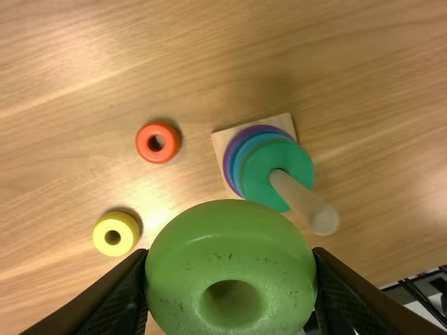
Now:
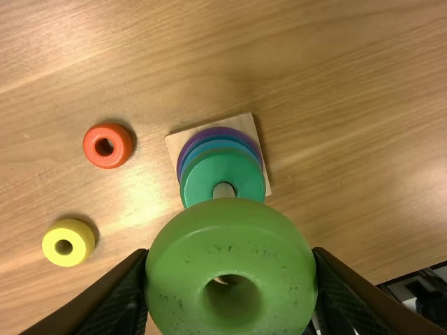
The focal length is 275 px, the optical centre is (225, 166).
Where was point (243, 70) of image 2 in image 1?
[281, 75]
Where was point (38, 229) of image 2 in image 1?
[87, 221]
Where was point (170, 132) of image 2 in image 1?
[214, 131]
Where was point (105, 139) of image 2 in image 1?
[156, 137]
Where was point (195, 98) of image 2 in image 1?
[237, 100]
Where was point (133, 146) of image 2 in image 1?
[181, 143]
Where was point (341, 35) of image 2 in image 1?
[369, 44]
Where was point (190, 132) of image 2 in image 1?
[234, 130]
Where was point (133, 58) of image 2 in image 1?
[183, 63]
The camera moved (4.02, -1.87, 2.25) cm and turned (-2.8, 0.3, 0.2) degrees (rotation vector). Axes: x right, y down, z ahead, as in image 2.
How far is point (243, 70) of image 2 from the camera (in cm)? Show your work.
In image 1: (281, 75)
Lens distortion: small
With the camera's turn undone = (281, 75) rotated by (2.8, -0.3, -0.2) degrees = (280, 60)
Disparity in x = 280 − 243 = 37 px
Pixels from centre = 280 − 225 = 55 px
Depth = (focal length × move right − pixels from centre × move ahead) / disparity = (275 × 4.02 − 55 × 2.25) / 37 = (1105.5 − 123.75) / 37 = 981.75 / 37 = 26.5 cm
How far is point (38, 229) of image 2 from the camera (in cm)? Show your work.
In image 1: (87, 221)
Lens distortion: small
With the camera's turn undone = (87, 221) rotated by (2.8, -0.3, -0.2) degrees = (87, 208)
Disparity in x = 87 − 38 = 49 px
Pixels from centre = 87 − 225 = -138 px
Depth = (focal length × move right − pixels from centre × move ahead) / disparity = (275 × 4.02 − (-138) × 2.25) / 49 = (1105.5 − (-310.5)) / 49 = 1416 / 49 = 28.9 cm
